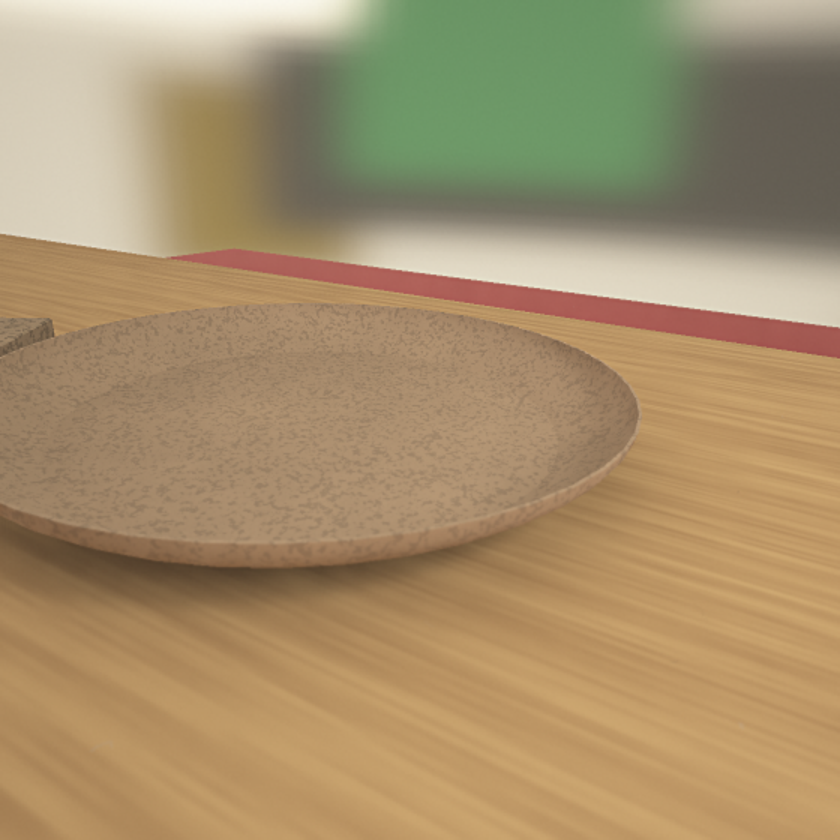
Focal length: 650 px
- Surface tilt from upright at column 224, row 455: 90 deg
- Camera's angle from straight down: 68 deg
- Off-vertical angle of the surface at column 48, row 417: 67 deg
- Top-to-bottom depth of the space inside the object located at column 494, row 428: 23 mm
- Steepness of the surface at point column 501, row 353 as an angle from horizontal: 34 deg
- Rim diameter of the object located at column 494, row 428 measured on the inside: 269 mm
